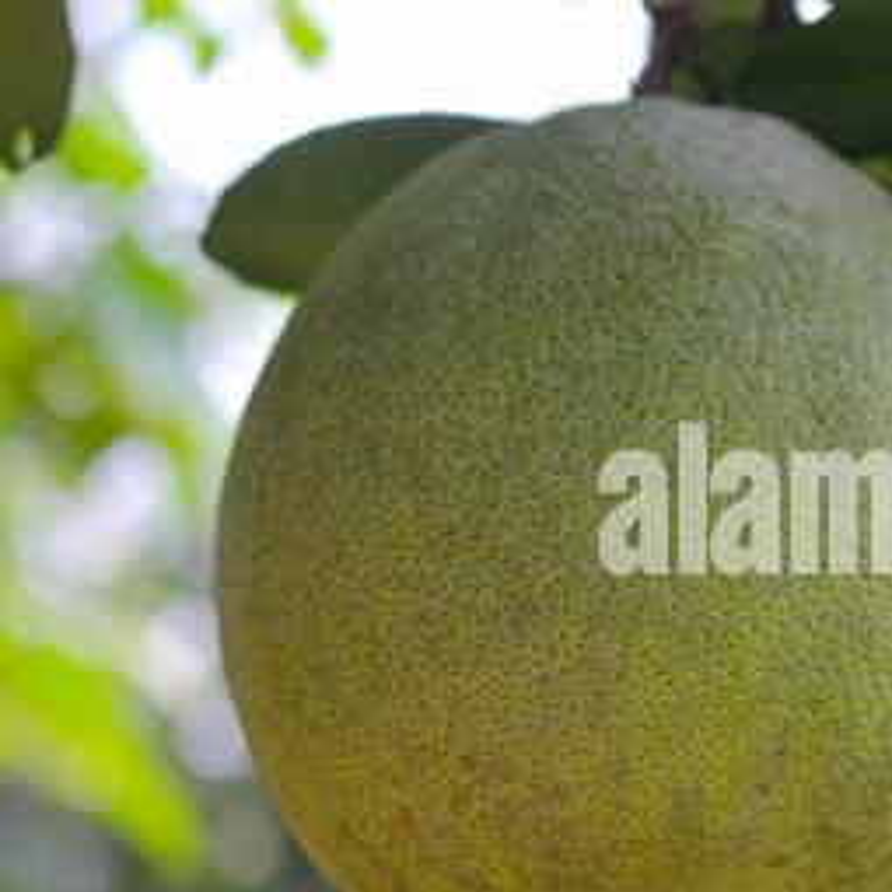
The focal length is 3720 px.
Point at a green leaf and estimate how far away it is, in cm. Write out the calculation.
Pixel: (320, 194)
Edges: (211, 257), (494, 120)
Span in the image = √((494 - 211)² + (257 - 120)²) = 314 px
Actual span ≈ 6.3 cm
Distance = focal length · actual span / span in the image = 3720 · 6.3 / 314 = 74.6 cm
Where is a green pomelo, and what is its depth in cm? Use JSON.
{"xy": [575, 669], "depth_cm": 60.3}
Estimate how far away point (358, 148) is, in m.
0.746
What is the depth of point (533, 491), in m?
0.610
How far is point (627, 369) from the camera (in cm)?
61.7
